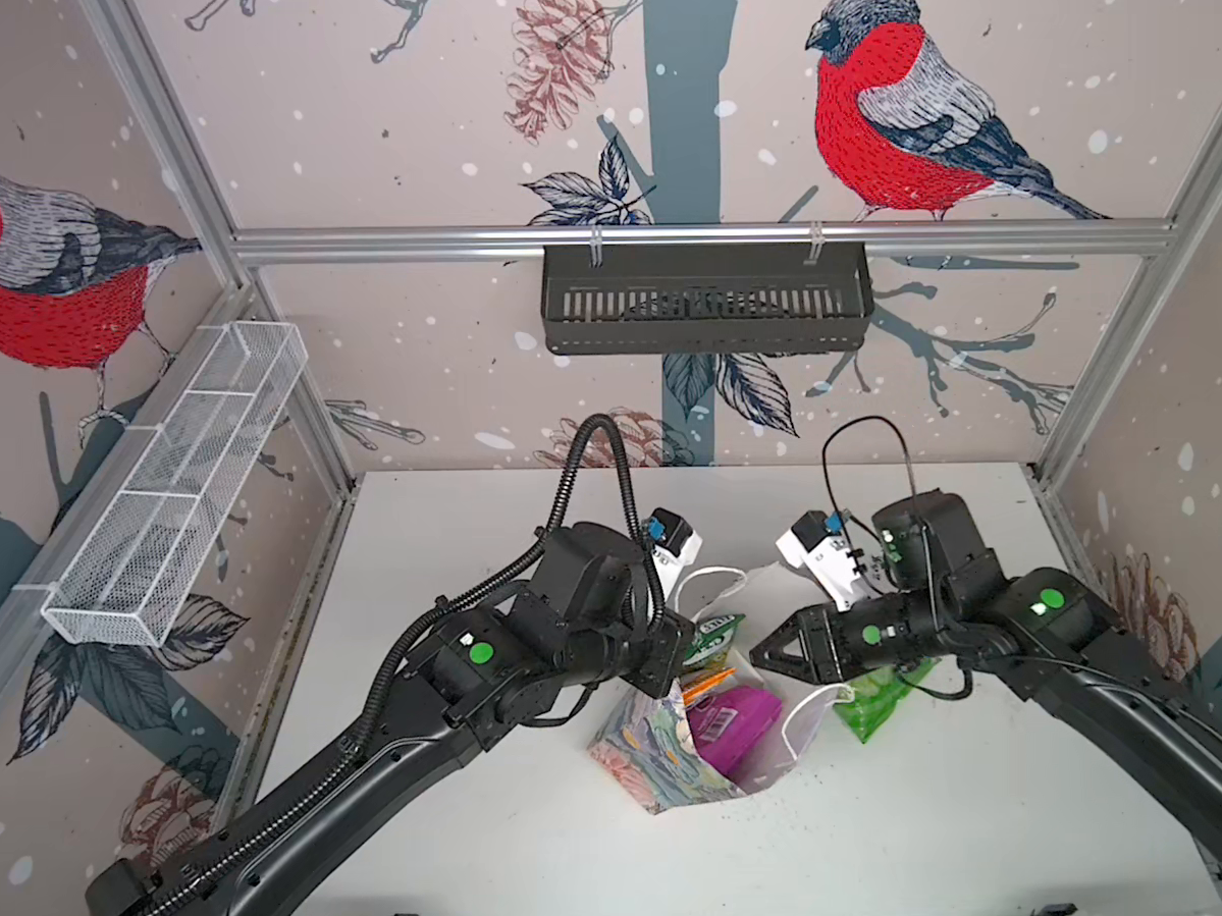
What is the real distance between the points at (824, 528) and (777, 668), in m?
0.132
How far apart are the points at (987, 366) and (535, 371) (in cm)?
69.1
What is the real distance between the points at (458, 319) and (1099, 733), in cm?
92.5
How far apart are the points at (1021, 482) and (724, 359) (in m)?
0.544
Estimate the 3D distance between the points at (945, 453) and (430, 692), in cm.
102.5
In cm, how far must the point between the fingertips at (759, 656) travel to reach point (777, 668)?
3.9
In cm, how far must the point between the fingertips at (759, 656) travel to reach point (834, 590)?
10.9
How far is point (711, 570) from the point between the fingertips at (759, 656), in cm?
11.3
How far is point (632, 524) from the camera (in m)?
0.599
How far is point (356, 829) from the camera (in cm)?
43.9
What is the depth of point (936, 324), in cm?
107.2
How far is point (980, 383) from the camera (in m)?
1.151
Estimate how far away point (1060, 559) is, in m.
1.122
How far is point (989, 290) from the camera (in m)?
1.030
